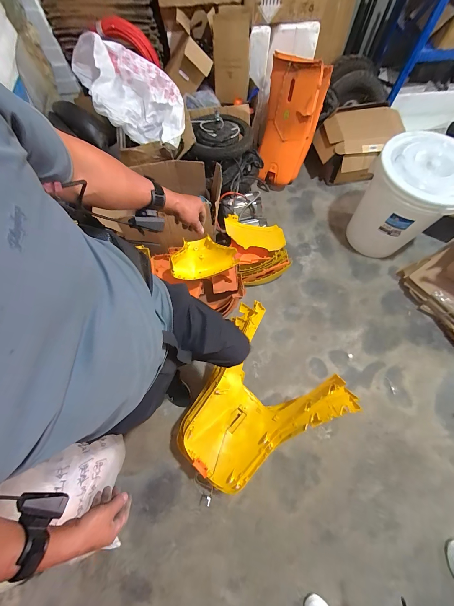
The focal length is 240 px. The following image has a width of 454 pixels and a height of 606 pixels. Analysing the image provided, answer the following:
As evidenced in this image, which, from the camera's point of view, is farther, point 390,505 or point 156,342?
point 390,505

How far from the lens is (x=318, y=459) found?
3.683 ft

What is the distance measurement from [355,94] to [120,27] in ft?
4.701

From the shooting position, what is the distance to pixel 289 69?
131.4cm

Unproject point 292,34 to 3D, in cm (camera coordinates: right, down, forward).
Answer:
(36.6, -151.0, 137.1)

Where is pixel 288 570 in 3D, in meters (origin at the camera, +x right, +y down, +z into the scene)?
(0.243, 1.051, 0.959)

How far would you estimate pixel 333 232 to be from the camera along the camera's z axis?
1624mm

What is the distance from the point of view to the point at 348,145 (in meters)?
1.537

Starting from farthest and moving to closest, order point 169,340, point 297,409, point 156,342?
point 297,409, point 169,340, point 156,342

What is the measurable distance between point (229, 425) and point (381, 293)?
1146mm

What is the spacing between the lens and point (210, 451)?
3.239 ft

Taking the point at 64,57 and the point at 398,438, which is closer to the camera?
the point at 398,438

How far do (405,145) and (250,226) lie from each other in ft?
2.679

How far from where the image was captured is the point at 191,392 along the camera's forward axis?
1.247 m

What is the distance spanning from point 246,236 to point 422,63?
165.7 cm

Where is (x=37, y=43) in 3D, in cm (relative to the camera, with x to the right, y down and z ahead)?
(-94.0, -128.5, 121.0)

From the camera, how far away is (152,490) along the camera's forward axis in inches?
44.36

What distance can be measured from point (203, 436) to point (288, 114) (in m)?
1.791

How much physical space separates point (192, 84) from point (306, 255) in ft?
3.841

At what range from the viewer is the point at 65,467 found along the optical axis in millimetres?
826

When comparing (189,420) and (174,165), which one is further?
(174,165)

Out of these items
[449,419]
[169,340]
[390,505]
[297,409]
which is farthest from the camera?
[449,419]

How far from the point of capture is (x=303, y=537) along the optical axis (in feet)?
3.286
